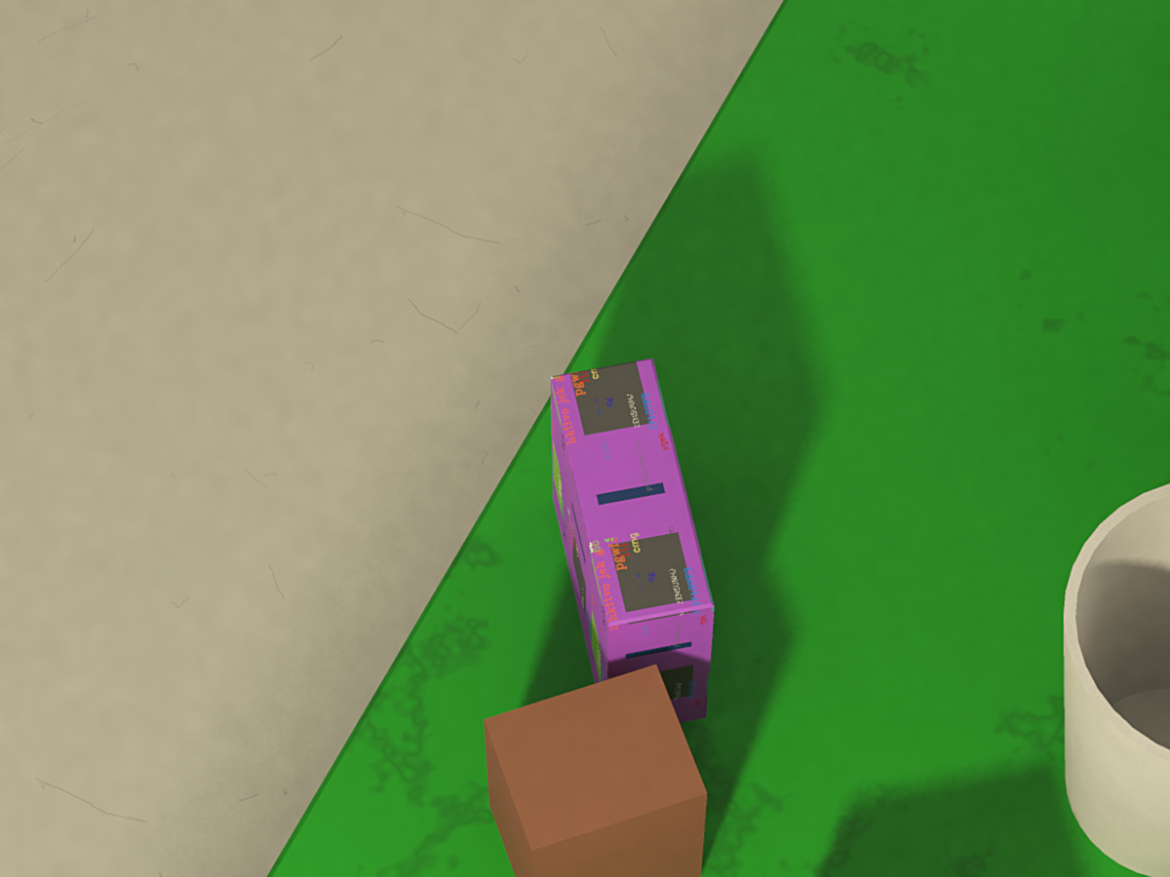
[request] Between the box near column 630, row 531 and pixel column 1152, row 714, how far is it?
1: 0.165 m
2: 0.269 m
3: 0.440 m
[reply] 1
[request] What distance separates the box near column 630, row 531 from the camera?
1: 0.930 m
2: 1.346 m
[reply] 1
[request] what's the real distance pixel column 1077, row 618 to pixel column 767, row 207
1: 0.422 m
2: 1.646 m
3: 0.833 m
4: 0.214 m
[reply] 4
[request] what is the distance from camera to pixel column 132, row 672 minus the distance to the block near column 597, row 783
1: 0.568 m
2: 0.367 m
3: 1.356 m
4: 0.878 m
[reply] 4
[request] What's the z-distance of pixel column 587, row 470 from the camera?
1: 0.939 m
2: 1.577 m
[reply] 1
